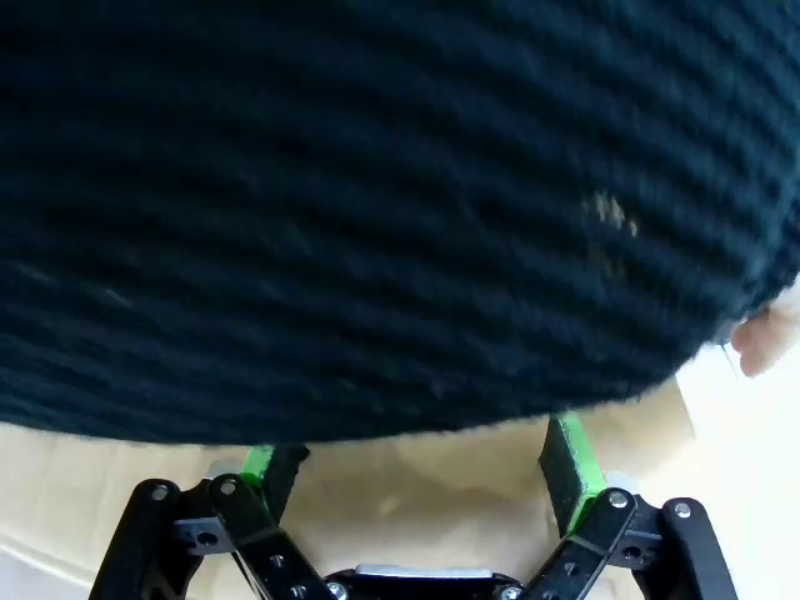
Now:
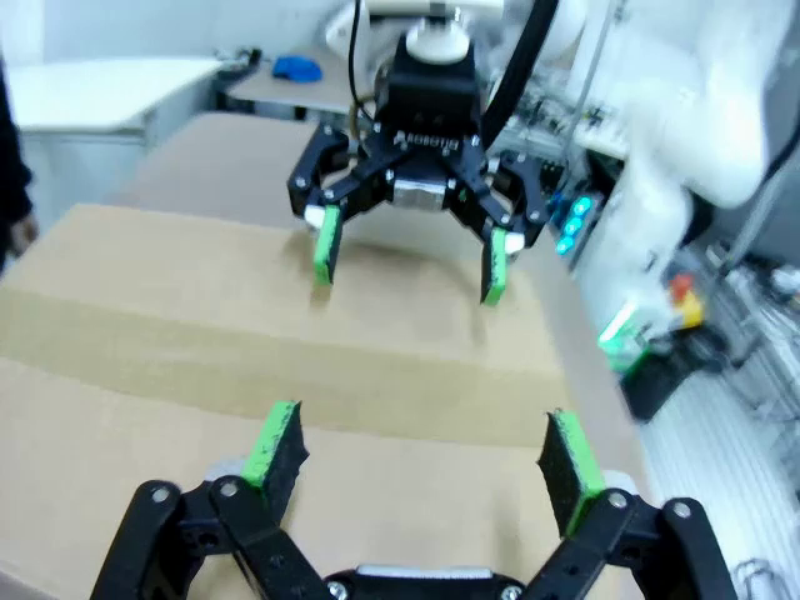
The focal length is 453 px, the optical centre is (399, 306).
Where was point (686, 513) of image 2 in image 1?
on the gripper
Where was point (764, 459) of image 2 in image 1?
out of view
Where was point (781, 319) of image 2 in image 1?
out of view
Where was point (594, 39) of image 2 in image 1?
out of view
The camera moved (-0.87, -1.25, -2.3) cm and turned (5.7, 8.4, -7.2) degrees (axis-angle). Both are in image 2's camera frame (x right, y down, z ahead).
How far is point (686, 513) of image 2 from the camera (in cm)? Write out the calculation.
Same point in image 1: it moves with the camera, so can't triangulate
Depth ≈ 8.2 cm
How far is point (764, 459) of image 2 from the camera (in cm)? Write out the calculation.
Same point in image 1: out of view, so can't triangulate
Depth ≈ 54.3 cm
